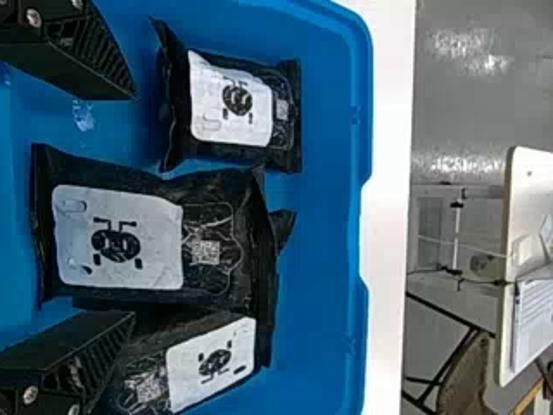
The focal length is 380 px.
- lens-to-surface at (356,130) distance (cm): 28.2
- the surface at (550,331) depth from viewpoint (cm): 115.0
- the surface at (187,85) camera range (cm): 21.3
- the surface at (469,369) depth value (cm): 146.5
